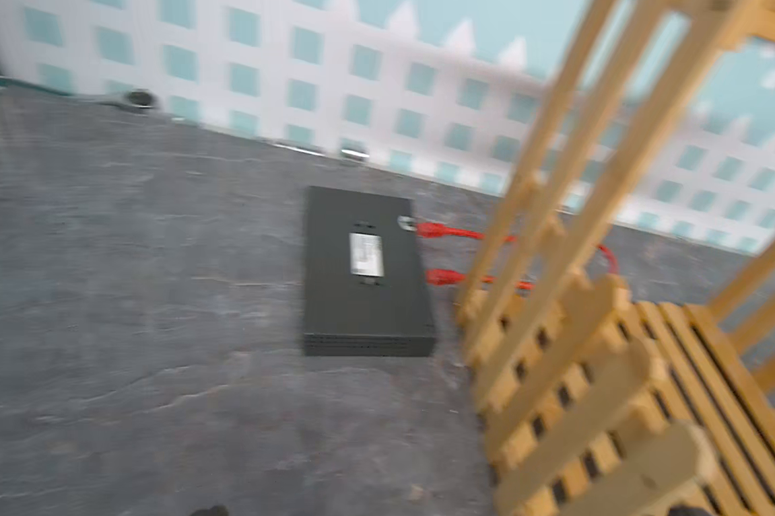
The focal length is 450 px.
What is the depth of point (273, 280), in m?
0.36
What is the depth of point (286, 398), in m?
0.30
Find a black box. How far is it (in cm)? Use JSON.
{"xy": [368, 316], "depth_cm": 33.6}
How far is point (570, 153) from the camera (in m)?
0.25
